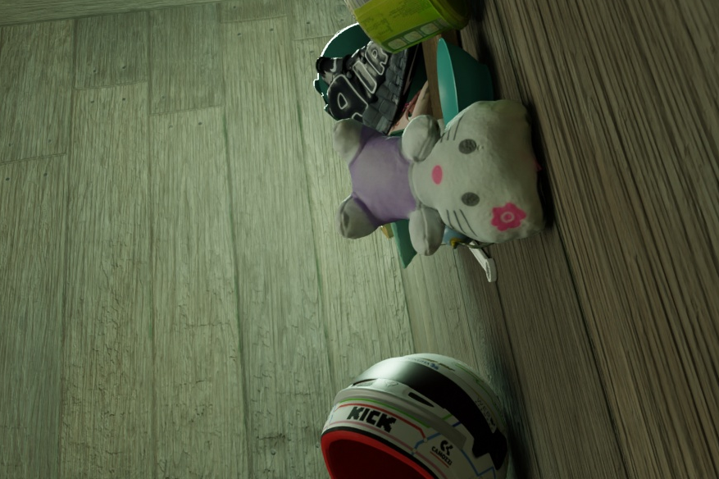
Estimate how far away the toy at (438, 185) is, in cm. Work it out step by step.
Opposite edges: (337, 211), (543, 212)
Actual span ~ 19.2 cm
Apparent span = sqrt((543 - 337)**2 + (212 - 211)**2) = 206 px
Focal length ~ 750 px
Depth = focal length * actual span / apparent span = 750 * 19.2 / 206 = 69.9 cm
